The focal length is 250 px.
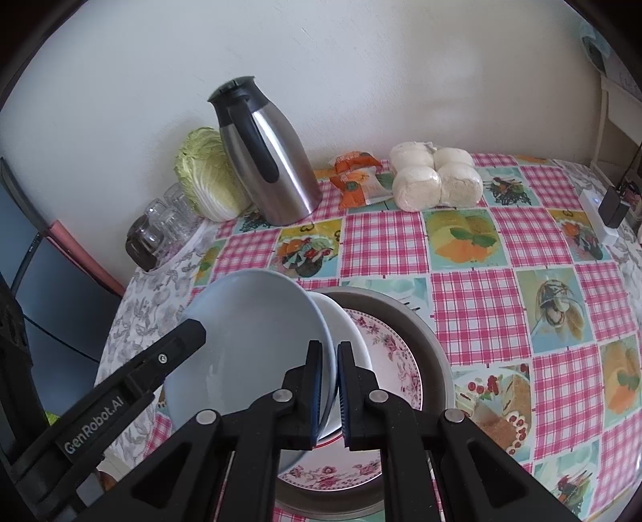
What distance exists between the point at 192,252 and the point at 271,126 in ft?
1.124

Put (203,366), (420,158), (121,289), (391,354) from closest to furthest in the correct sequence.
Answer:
(203,366) → (391,354) → (420,158) → (121,289)

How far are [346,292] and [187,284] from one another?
36.1 centimetres

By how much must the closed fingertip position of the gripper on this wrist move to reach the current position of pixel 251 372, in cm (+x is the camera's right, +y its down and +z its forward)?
(-4.8, 2.1, 1.5)

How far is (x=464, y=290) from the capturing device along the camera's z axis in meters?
0.276

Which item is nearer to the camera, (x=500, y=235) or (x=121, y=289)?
(x=500, y=235)

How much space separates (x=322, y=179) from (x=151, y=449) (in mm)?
629

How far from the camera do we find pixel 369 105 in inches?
15.93

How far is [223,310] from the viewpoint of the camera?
0.495ft

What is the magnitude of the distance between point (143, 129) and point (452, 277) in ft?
2.606

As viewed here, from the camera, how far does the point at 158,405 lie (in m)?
0.314

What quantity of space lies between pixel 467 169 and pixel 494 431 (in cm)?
34.6

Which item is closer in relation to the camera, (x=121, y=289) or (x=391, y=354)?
(x=391, y=354)

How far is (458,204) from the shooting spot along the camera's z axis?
33.8cm

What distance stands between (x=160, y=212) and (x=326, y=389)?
697mm

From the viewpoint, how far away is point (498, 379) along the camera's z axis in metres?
0.207

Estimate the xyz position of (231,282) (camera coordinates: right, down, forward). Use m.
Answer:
(-0.058, -0.001, 0.144)

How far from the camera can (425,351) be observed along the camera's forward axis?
0.200 meters

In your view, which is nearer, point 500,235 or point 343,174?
point 500,235

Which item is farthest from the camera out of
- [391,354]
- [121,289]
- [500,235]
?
[121,289]

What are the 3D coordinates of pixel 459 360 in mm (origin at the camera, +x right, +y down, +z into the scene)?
(149, 86, 235)

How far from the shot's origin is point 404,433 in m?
0.056

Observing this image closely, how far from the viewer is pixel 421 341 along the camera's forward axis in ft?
0.674

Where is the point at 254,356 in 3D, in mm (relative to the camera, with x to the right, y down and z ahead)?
(-44, 46, 145)

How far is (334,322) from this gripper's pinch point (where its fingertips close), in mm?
29

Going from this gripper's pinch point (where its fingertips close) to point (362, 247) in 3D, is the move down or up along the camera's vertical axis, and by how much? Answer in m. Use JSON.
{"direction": "up", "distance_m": 0.088}

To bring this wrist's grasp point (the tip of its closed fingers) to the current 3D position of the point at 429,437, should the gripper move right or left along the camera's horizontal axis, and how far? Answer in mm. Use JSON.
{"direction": "right", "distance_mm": 31}
